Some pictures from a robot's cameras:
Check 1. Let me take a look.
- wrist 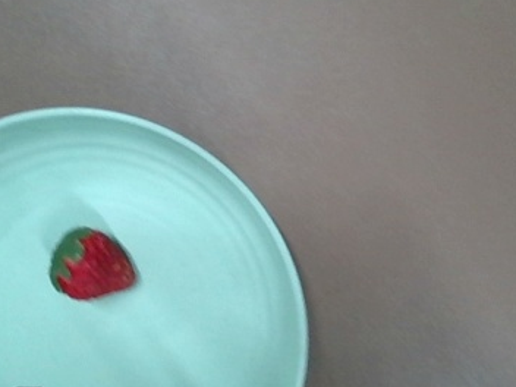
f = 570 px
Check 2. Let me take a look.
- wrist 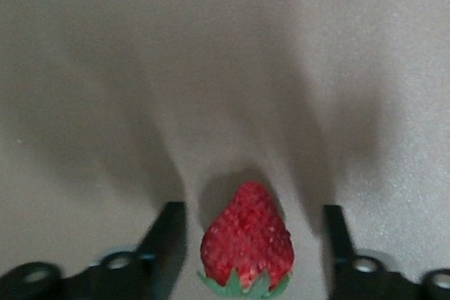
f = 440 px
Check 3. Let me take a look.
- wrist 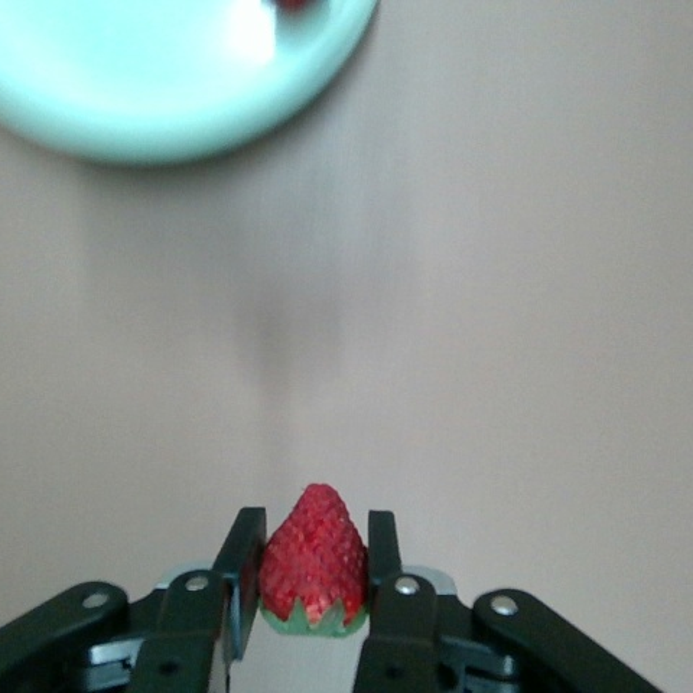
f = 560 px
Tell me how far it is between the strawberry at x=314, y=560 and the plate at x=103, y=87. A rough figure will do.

21 cm.

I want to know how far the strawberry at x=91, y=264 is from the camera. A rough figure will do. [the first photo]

24 cm.

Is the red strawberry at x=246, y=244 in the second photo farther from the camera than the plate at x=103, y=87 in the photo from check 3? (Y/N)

N.

